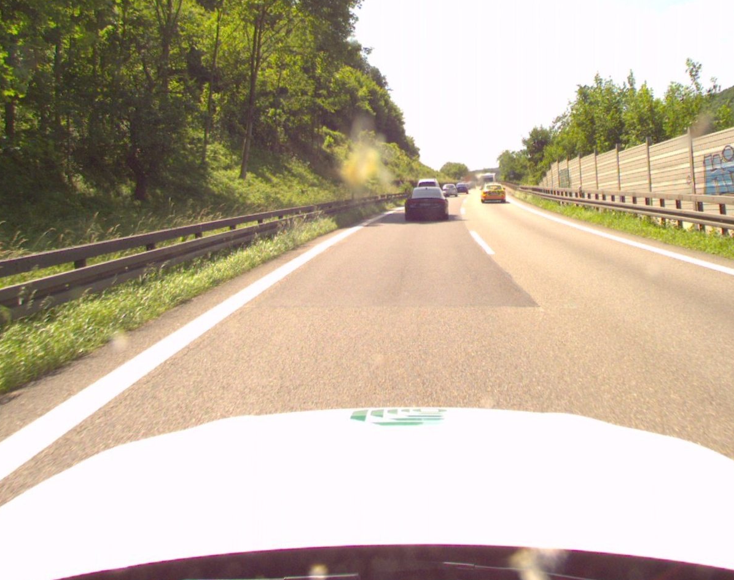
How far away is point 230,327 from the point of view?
263 inches

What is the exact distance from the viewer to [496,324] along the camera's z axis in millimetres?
6585

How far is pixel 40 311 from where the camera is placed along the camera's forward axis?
6.06m

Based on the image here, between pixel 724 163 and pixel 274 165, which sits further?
pixel 274 165

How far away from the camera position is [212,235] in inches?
500

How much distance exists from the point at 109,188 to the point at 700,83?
2477cm

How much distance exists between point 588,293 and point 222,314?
489 centimetres

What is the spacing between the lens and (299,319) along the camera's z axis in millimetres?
7050

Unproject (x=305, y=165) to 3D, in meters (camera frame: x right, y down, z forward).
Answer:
(-4.58, -9.20, 43.88)

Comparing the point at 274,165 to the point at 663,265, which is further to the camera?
the point at 274,165

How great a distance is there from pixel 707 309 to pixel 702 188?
1269cm

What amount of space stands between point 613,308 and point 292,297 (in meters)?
4.17

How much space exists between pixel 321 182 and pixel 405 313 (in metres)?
35.7

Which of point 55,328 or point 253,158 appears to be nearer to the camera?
point 55,328

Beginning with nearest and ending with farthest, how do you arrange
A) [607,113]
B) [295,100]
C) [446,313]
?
[446,313], [607,113], [295,100]

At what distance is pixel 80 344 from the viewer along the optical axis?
19.2 ft

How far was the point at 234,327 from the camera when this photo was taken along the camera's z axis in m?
6.70

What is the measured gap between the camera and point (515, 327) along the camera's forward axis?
6487mm

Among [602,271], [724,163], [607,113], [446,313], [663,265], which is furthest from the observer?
[607,113]

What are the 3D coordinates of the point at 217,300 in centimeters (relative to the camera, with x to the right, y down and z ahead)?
(-198, 10, 818)

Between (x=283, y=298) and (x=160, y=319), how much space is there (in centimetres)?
167

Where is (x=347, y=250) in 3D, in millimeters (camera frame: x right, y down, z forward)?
(-450, -932, 14065)

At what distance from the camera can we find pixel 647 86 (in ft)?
106
